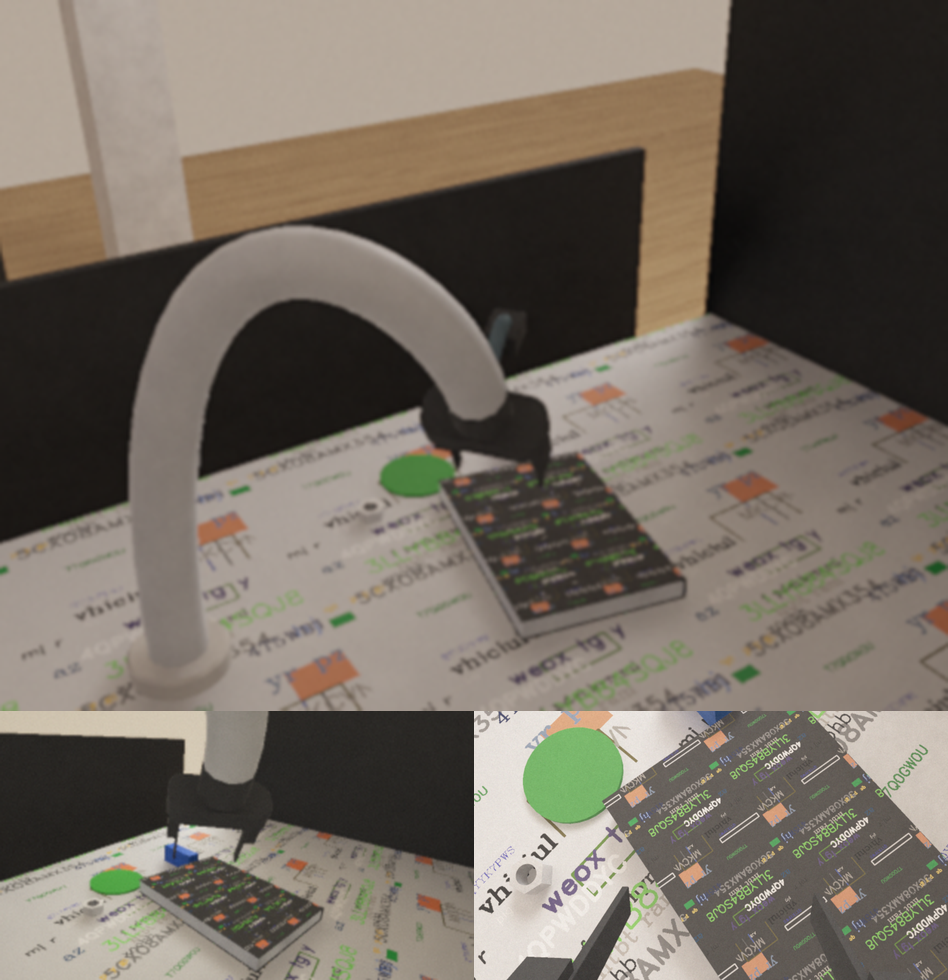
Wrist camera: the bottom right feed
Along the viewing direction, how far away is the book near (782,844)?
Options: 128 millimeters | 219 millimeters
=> 219 millimeters
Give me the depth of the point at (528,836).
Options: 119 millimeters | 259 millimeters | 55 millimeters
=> 259 millimeters
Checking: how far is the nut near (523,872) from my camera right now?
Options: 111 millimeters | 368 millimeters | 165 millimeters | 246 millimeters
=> 246 millimeters
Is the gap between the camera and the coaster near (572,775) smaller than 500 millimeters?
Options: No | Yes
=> Yes
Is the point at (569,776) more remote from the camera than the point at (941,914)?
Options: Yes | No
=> Yes
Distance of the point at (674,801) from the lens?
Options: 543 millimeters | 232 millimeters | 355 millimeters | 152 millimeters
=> 232 millimeters
